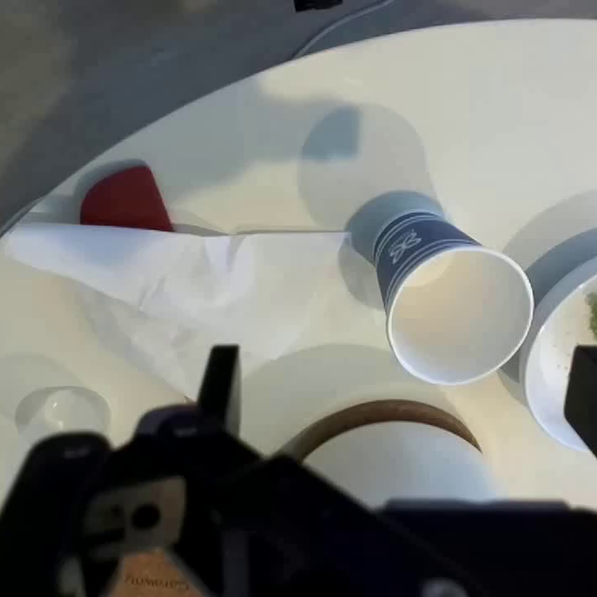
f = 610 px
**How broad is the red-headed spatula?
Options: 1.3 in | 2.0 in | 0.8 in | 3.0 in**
2.0 in

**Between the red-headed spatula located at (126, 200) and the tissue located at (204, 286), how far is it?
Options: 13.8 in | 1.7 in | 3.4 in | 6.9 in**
3.4 in

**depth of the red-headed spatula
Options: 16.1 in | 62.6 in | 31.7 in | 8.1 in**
16.1 in

